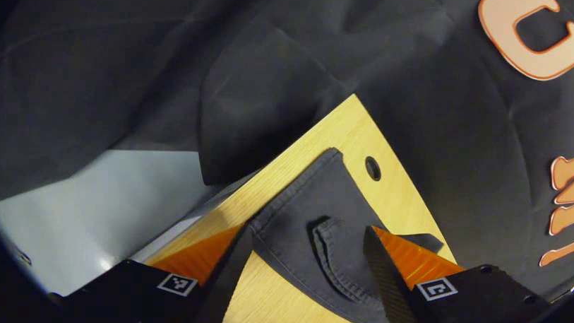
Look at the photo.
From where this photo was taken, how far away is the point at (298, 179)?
27.4 centimetres
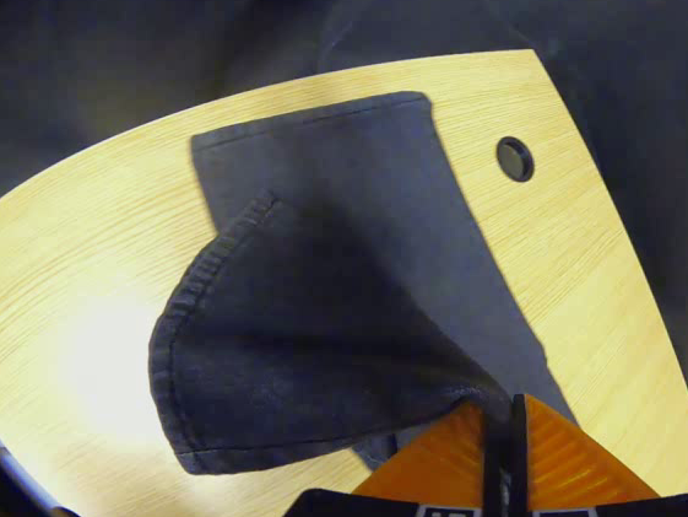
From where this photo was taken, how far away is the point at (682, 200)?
40.1 centimetres
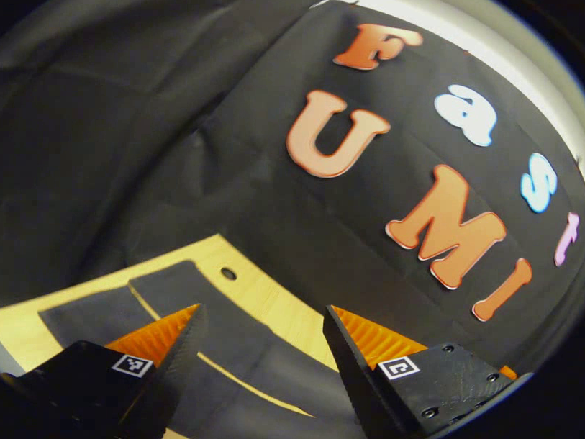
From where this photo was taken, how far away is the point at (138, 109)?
48.7 centimetres
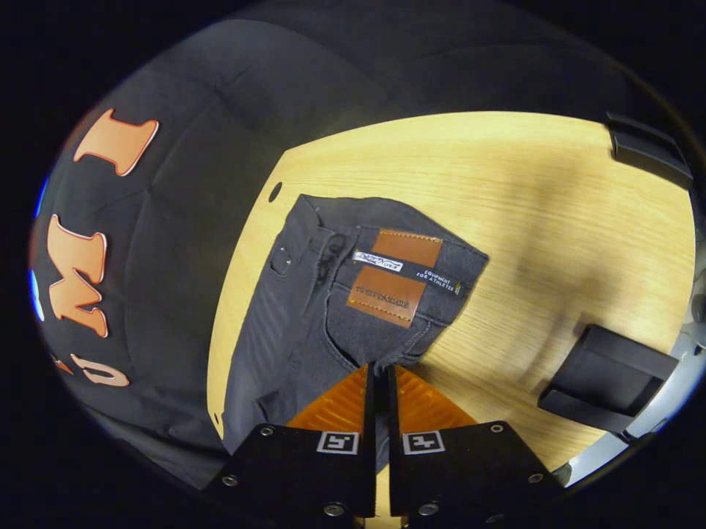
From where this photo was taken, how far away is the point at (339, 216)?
26.6 centimetres
